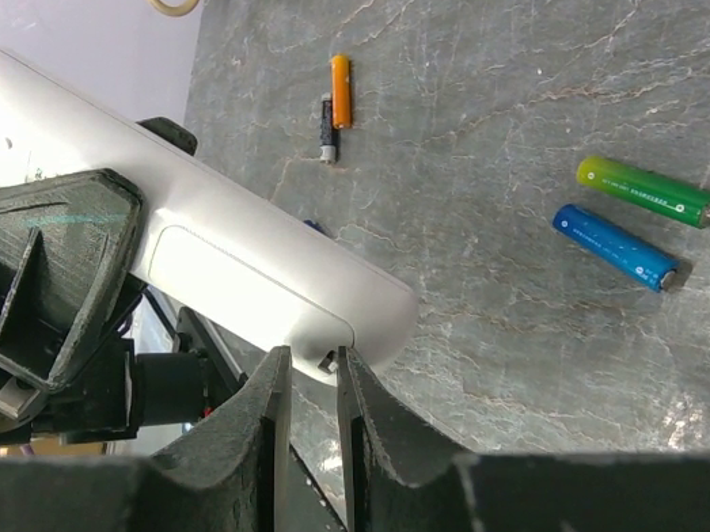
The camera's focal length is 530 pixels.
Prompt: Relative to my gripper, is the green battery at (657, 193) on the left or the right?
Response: right

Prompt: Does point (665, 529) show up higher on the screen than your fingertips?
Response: no

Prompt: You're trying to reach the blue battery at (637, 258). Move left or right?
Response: right

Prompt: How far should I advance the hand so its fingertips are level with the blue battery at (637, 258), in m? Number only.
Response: 0.029

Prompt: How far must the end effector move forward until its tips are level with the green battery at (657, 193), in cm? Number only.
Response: 4.1

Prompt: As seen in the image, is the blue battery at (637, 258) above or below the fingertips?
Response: above

